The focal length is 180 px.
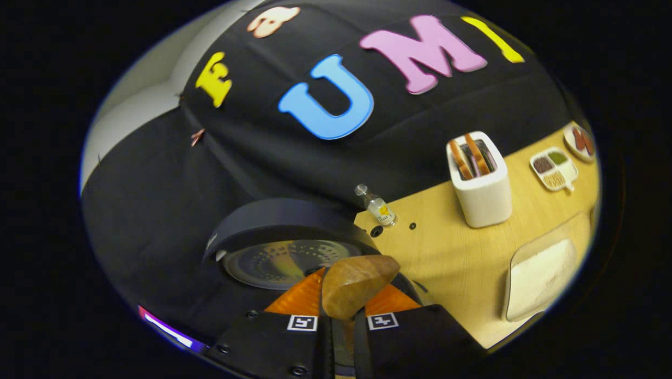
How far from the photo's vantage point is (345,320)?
6.8cm

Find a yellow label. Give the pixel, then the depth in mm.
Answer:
(377, 206), 514 mm

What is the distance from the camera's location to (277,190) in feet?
2.56

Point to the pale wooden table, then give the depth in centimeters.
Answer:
(441, 252), 35.4 centimeters

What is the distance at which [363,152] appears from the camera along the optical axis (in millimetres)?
597

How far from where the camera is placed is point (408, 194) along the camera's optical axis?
648 mm

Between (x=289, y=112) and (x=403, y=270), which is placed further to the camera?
(x=289, y=112)

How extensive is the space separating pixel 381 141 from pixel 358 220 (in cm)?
38.0

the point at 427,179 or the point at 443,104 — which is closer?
the point at 443,104

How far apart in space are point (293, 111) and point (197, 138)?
53.2 centimetres

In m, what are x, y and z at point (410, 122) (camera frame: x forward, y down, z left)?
(0.479, -0.240, -0.235)

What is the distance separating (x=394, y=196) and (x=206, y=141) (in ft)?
2.94

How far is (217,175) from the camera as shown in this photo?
2.411 ft

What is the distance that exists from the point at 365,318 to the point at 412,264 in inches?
16.00

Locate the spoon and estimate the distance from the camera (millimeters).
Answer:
(357,285), 68 millimeters

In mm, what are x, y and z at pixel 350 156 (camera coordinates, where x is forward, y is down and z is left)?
(626, -136, -51)

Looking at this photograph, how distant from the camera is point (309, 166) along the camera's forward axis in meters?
0.68

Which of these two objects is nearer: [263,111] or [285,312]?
[285,312]

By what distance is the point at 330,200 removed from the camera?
2.600 feet

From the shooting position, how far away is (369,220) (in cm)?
67.6
